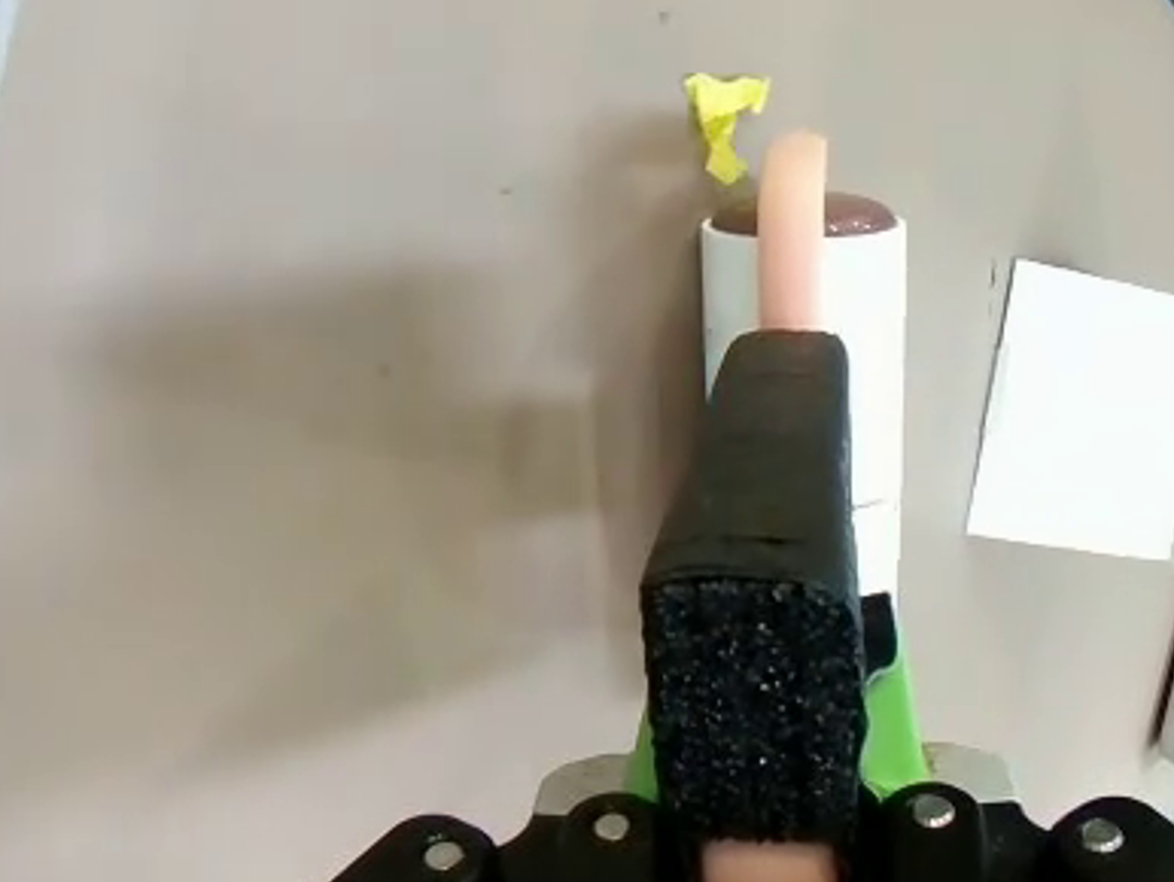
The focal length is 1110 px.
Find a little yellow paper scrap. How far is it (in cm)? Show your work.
Location: (719, 101)
Edges: (720, 180), (727, 80)
Size in pixels = √((727 - 720)² + (180 - 80)²) = 100 px
True size ≈ 2.4 cm
Distance = focal length · true size / size in pixels = 1110 · 2.4 / 100 = 26.6 cm
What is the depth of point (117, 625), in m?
0.16
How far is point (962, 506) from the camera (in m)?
0.39
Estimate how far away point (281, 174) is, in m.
0.17
